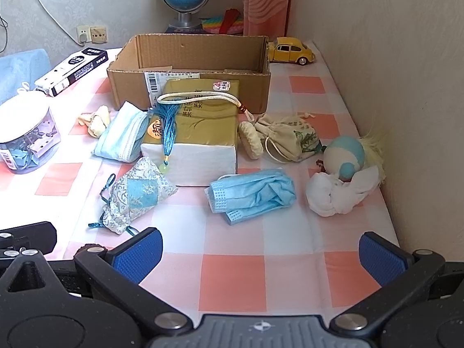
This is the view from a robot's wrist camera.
Q1. Scanning the photo bottom row first and moving up, which gets encountered later, the white doll near (x=340, y=184) or the yellow toy car near (x=291, y=50)?
A1. the yellow toy car

Q2. If the crumpled blue mask near (x=252, y=194) and the white doll near (x=340, y=184) traded places in a tray, with the crumpled blue mask near (x=252, y=194) moving to where the white doll near (x=340, y=184) is, which way in the image would the crumpled blue mask near (x=252, y=194) move, left or right?
A2. right

Q3. If you push the white doll near (x=340, y=184) toward the centre of the photo, on which side of it are you, left or right?
A3. right

